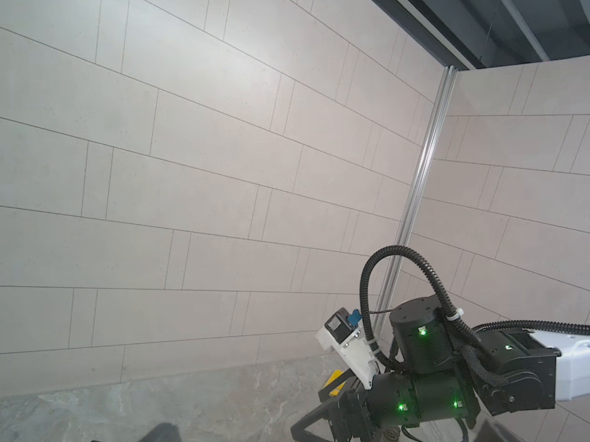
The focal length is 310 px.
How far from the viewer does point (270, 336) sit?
0.894m

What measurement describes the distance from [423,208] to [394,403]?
79.9cm

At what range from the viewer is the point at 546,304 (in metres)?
0.698

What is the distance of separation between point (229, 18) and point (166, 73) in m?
0.166

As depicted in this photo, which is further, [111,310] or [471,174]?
[471,174]

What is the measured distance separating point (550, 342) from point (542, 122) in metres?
0.708

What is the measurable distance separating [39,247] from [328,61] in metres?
0.710

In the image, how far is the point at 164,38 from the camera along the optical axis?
655 mm

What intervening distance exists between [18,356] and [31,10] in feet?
1.864

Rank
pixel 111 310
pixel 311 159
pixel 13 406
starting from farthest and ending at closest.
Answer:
1. pixel 311 159
2. pixel 111 310
3. pixel 13 406

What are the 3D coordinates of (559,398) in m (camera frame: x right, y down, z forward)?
(0.266, 0.167, 0.272)

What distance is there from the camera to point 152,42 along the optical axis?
648mm

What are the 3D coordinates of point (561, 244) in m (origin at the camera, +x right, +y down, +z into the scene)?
(0.650, 0.052, 0.694)

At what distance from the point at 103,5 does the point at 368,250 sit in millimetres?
808

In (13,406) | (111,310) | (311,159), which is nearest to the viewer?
(13,406)

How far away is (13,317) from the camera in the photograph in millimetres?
631

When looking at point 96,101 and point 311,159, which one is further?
point 311,159

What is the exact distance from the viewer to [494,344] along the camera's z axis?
304 millimetres

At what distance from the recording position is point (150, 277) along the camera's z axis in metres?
0.723

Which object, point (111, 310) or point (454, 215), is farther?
point (454, 215)

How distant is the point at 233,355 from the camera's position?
0.849 metres

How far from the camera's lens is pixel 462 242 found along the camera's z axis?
35.24 inches

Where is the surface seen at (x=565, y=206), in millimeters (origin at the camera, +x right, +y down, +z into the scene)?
(661, -33, 700)
